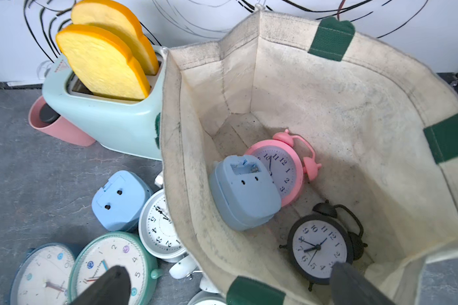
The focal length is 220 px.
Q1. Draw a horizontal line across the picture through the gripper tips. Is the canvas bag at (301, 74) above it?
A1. Yes

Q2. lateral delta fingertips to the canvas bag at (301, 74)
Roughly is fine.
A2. Right 9 cm

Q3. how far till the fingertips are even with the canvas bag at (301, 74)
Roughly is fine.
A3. 24 cm

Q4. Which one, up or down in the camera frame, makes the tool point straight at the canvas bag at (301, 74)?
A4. Up

